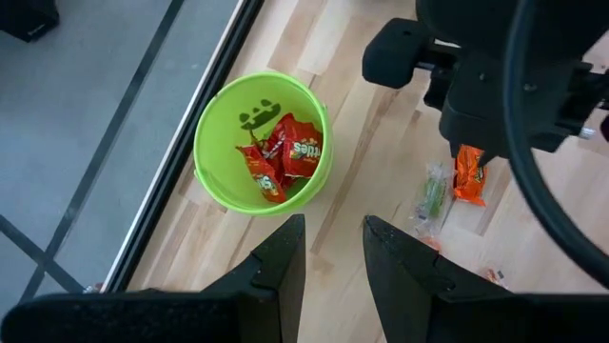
Q: How far above or below the gripper's pointing line does the lime-green plastic bucket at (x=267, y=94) sit in the in-hand camera?
A: 0.8 inches up
Q: distance from camera to the red candy packet at (x=303, y=142)?
A: 14.0 inches
Q: fingertips to the lime-green plastic bucket, forward component along the gripper's pointing direction only?
A: 10.8 inches
Q: Please say if the lime-green plastic bucket is on the left or right of the tool.
A: left
Q: Does the direction the gripper faces take it within 0.7 inches of the red candy packet at (x=303, y=142)?
A: no
